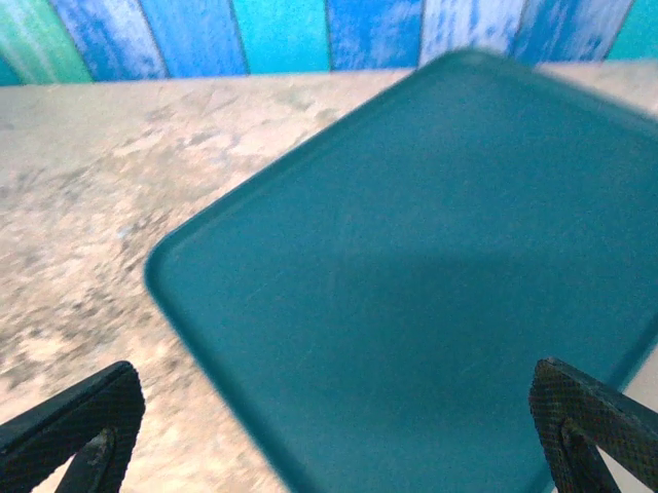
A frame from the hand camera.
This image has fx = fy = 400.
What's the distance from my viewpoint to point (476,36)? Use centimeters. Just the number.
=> 40.3
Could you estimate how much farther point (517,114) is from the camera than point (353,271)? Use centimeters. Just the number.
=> 7.9
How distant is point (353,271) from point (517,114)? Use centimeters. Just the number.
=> 21.4
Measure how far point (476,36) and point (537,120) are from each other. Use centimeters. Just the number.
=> 12.4
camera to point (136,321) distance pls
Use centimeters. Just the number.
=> 27.0
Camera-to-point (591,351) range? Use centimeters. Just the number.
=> 23.1
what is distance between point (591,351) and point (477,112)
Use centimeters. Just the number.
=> 21.9
